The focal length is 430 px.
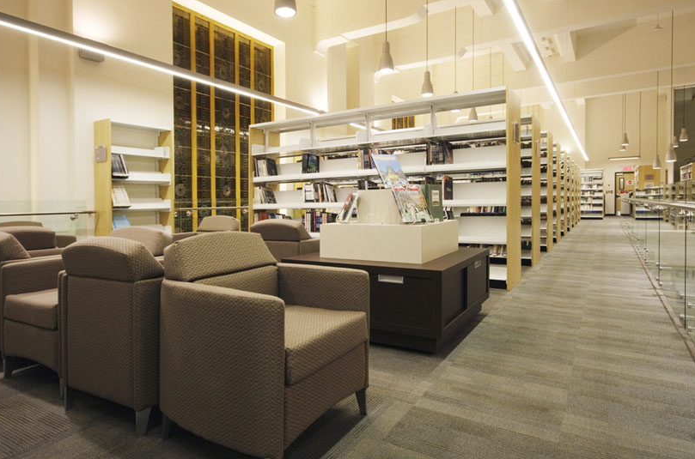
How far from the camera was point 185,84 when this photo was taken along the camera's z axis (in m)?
7.36

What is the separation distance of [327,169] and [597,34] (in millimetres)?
8588

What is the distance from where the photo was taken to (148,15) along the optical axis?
20.8ft

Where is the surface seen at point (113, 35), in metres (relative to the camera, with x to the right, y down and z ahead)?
(-3.30, -2.76, 5.91)

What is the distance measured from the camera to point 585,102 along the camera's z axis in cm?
1940

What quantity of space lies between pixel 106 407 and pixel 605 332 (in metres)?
3.28

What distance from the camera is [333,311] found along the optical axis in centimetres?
207

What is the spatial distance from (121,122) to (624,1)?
8315 millimetres

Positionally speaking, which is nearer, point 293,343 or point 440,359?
point 293,343

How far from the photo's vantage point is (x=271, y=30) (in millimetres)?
8355

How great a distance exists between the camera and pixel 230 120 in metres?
8.22

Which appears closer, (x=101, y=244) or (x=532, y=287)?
(x=101, y=244)

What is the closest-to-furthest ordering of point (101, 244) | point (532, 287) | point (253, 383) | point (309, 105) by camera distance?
point (253, 383), point (101, 244), point (532, 287), point (309, 105)

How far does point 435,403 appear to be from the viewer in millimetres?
2159

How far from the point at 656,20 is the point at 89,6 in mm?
11254

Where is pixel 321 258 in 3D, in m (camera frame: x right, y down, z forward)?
(-0.19, 0.21, 3.22)

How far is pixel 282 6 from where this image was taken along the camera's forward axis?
14.0 feet

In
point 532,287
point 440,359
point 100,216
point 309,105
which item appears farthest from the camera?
point 309,105

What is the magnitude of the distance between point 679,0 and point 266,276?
27.3 ft

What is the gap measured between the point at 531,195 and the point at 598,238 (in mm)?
4764

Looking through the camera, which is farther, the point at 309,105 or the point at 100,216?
the point at 309,105

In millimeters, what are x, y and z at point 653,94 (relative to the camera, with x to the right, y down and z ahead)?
(13806, -6127, 18772)

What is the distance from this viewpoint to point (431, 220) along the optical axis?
3254mm
